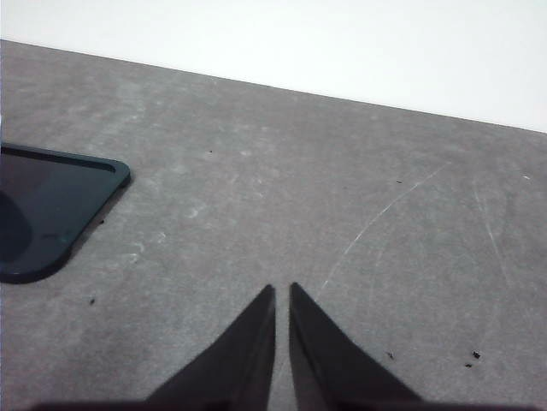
Of point (125,274) and the bare grey table at (342,187), which lies nearer to the camera?
(1) point (125,274)
(2) the bare grey table at (342,187)

1

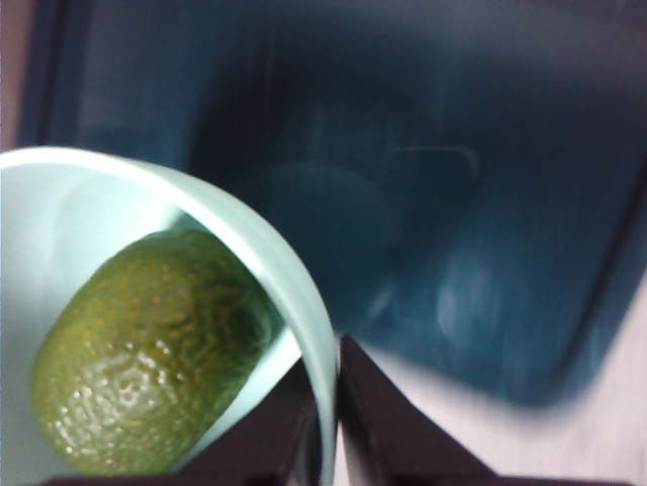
Of point (131,60) and point (105,161), which lies nearer to the camera?
(1) point (131,60)
(2) point (105,161)

2

